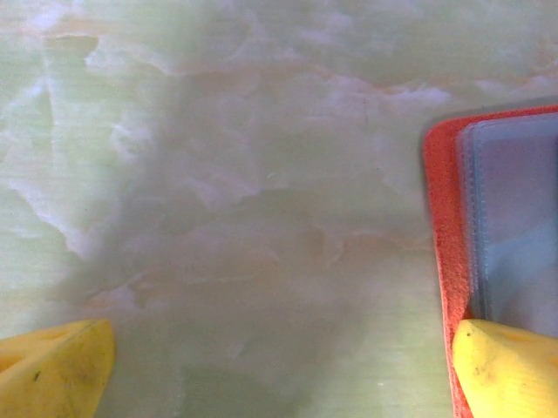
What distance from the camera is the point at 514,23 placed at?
0.326ft

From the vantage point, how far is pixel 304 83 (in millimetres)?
98

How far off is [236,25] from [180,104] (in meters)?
0.03

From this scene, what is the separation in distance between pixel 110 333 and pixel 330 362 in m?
0.06

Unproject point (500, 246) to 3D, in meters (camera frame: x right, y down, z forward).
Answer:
(0.060, 0.010, 0.093)

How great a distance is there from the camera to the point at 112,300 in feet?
0.31

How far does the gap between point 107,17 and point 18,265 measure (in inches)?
2.98

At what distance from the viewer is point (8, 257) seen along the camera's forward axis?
96 mm

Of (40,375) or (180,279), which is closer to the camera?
(40,375)

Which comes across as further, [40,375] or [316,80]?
[316,80]

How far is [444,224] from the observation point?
9.6 centimetres

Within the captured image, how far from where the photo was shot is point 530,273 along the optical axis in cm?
9.2

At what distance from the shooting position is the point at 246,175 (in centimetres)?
9.7

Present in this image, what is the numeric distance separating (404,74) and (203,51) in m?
0.06

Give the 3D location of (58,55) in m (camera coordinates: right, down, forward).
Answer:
(-0.064, -0.045, 0.098)

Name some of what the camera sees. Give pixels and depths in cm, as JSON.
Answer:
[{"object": "table", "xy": [218, 174], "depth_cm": 9.7}]

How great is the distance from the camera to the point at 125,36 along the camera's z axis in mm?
99

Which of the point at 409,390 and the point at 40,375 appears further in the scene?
the point at 409,390
